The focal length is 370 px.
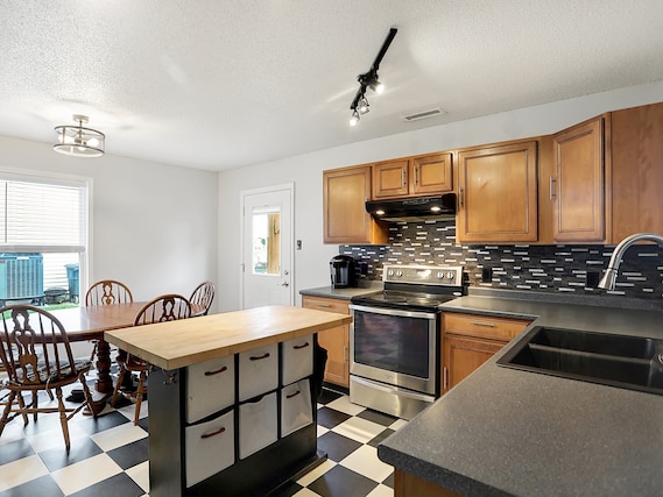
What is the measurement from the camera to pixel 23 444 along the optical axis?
7.55 feet

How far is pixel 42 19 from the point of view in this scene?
1667 millimetres

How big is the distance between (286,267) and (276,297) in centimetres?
41

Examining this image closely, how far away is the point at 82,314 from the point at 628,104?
423 centimetres

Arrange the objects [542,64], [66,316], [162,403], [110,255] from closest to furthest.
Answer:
1. [162,403]
2. [542,64]
3. [66,316]
4. [110,255]

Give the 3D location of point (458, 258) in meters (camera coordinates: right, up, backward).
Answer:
(1.06, -0.09, -3.16)

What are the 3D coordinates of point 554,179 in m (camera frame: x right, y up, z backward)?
(1.43, 0.44, -2.46)

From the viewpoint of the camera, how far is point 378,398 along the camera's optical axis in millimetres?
2884

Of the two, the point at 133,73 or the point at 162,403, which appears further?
the point at 133,73

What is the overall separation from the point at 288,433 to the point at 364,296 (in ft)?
4.32

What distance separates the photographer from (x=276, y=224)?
454 centimetres

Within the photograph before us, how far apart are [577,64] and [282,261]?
10.7 ft

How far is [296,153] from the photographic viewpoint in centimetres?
424

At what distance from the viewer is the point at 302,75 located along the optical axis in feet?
7.52

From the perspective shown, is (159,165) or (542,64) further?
(159,165)

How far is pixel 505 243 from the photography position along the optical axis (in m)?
2.73

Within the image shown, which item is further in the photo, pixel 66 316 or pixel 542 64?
pixel 66 316

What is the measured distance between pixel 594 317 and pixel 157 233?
446 cm

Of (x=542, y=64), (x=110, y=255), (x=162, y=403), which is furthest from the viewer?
(x=110, y=255)

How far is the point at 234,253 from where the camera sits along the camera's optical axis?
5.10 m

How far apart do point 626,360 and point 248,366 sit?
158 centimetres

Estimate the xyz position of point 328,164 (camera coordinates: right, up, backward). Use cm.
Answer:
(-4, 91, -405)

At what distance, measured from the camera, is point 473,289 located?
3049 mm
